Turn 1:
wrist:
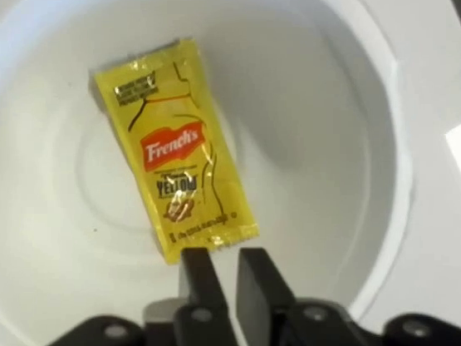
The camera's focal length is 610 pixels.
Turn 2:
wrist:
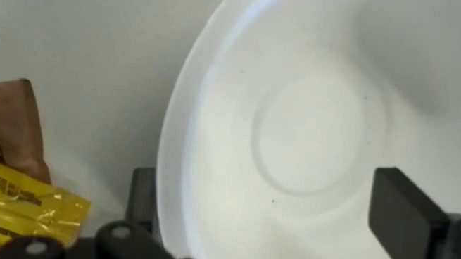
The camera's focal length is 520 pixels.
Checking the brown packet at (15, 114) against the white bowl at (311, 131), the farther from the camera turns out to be the white bowl.
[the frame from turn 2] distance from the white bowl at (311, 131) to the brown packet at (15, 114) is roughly 11.5 centimeters
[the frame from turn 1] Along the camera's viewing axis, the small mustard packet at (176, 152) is 20.7 centimeters out.
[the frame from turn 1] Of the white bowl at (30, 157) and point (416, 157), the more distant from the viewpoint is point (416, 157).
